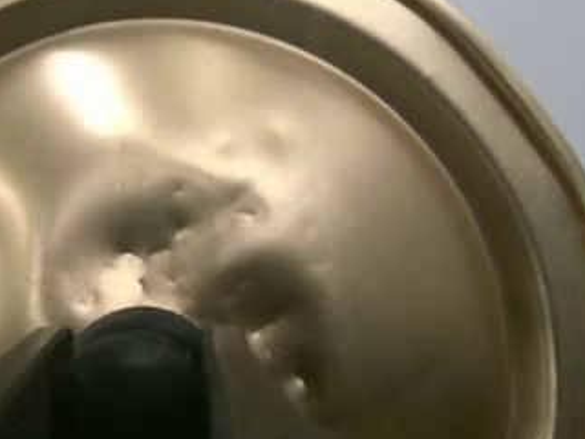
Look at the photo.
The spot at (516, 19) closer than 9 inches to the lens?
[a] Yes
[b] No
b

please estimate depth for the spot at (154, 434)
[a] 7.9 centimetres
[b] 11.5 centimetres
b

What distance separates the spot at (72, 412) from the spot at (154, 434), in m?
0.014 metres.

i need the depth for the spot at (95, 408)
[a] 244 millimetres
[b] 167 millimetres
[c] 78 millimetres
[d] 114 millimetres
d

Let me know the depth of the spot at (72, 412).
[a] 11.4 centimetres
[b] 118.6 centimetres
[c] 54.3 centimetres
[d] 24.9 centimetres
a

